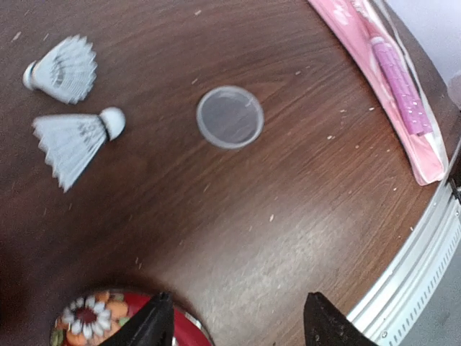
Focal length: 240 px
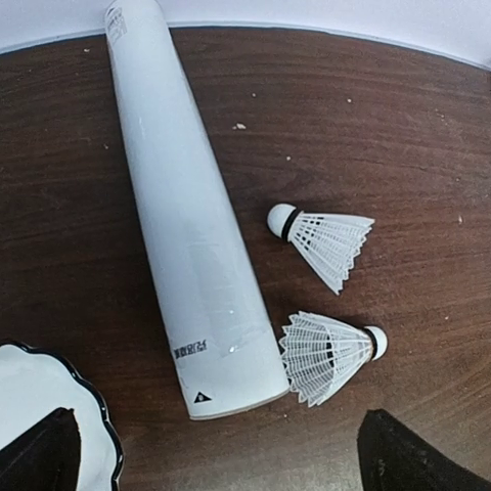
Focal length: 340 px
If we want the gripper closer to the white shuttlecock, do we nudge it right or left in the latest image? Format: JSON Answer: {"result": "right"}
